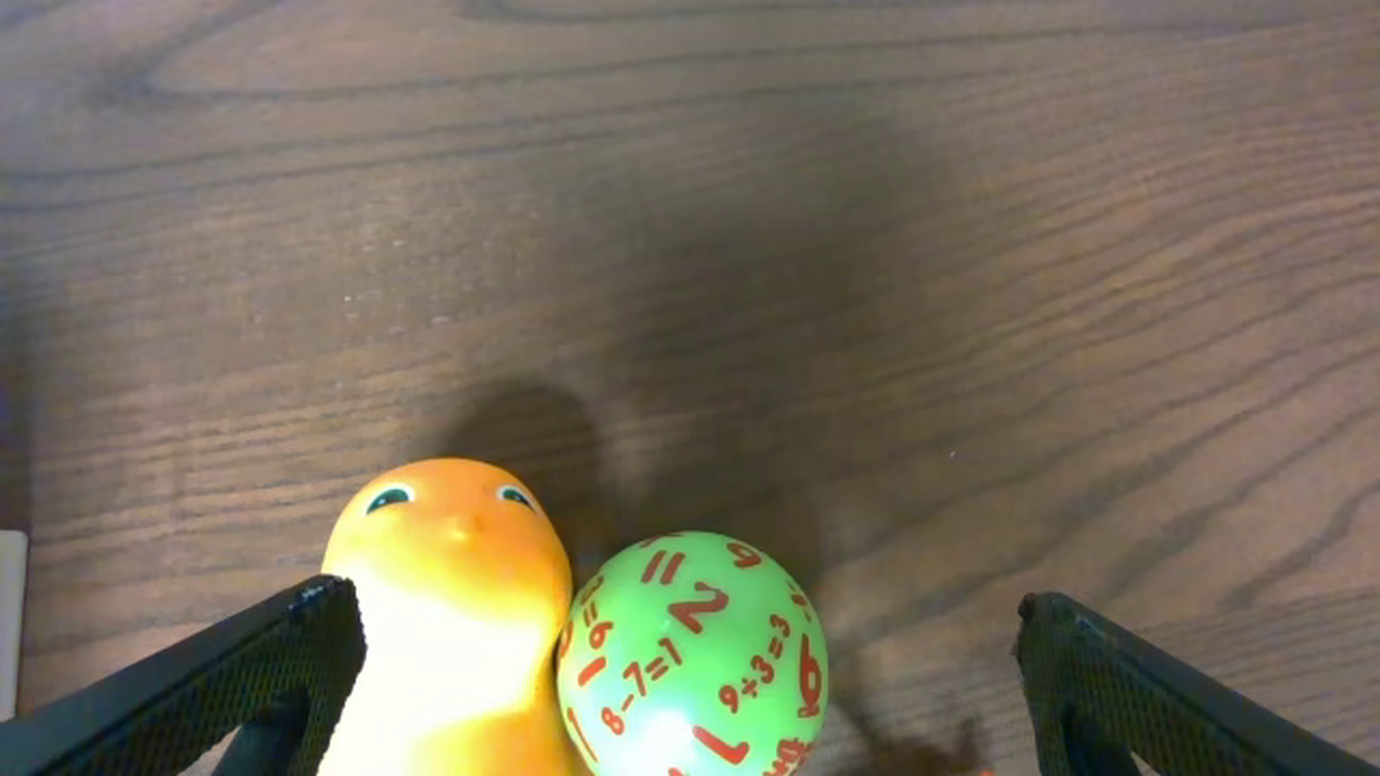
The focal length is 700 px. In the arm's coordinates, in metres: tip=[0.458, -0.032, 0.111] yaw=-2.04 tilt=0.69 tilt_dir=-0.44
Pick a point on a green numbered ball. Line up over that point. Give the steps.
Green numbered ball: at (693, 658)
Spot straight below the gripper: (690, 617)
Gap right in the image: about 0.001 m
Gap up in the image: about -0.008 m
Image right, in the arm's axes = (cos(yaw), sin(yaw)) = (cos(-2.04), sin(-2.04)) = (-0.452, -0.892)
Image up, in the arm's axes = (-sin(yaw), cos(yaw)) = (0.892, -0.452)
Move = gap right * image right + gap up * image up = 0.001 * (-0.452, -0.892) + (-0.008) * (0.892, -0.452) = (-0.008, 0.003) m
New position = tip + move = (0.458, -0.032) + (-0.008, 0.003) = (0.450, -0.029) m
Distance to move = sqrt((-0.008)^2 + 0.003^2) = 0.009 m
Already lined up (within 0.02 m)? 0.009 < 0.02, so yes
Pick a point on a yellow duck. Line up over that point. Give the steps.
Yellow duck: at (447, 550)
Spot straight below the gripper: (690, 617)
Gap right in the image: about -0.053 m
Gap up in the image: about 0.014 m
Image right, in the arm's axes = (cos(yaw), sin(yaw)) = (cos(-2.04), sin(-2.04)) = (-0.452, -0.892)
Image up, in the arm's axes = (-sin(yaw), cos(yaw)) = (0.892, -0.452)
Move = gap right * image right + gap up * image up = -0.053 * (-0.452, -0.892) + 0.014 * (0.892, -0.452) = (0.036, 0.041) m
New position = tip + move = (0.458, -0.032) + (0.036, 0.041) = (0.494, 0.009) m
Distance to move = sqrt(0.036^2 + 0.041^2) = 0.055 m
Already lined up (within 0.02 m)? 0.055 >= 0.02, so no
